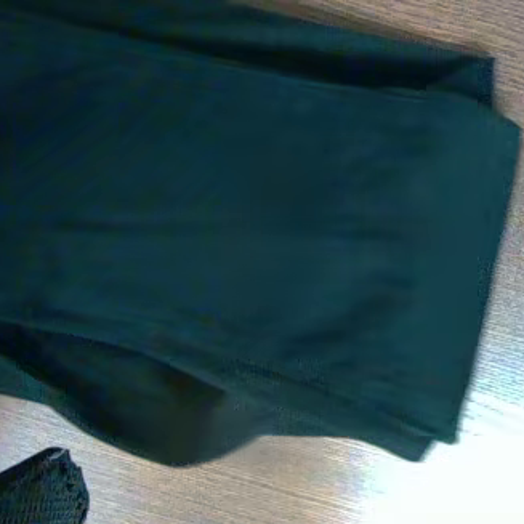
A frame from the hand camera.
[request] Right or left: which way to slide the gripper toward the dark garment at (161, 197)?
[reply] Left
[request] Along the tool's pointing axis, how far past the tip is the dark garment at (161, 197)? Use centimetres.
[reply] 22.7 cm
